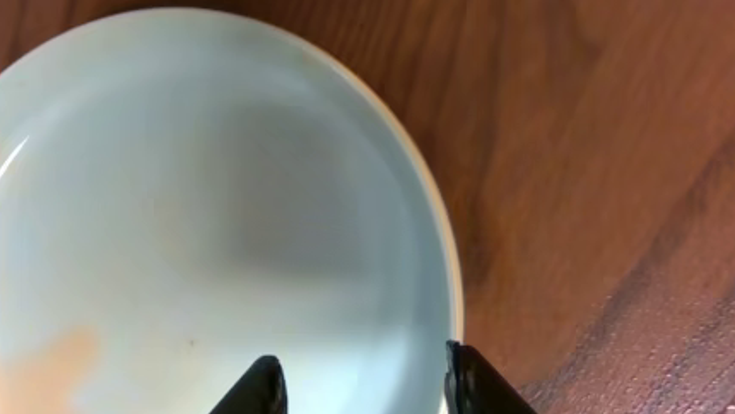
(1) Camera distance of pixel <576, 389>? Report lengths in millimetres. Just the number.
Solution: 170
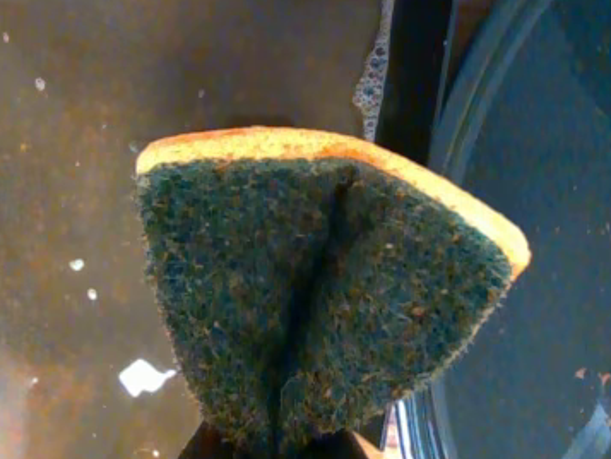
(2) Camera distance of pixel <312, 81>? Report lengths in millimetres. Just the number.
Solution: 166
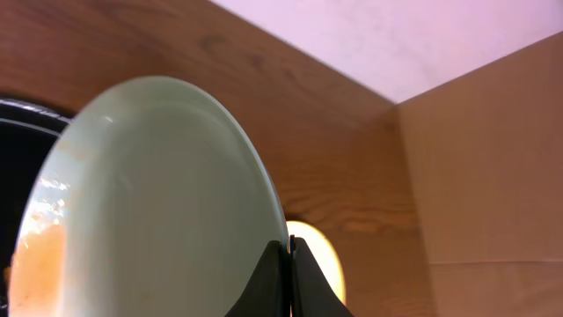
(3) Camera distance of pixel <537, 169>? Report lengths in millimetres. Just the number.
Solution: 546
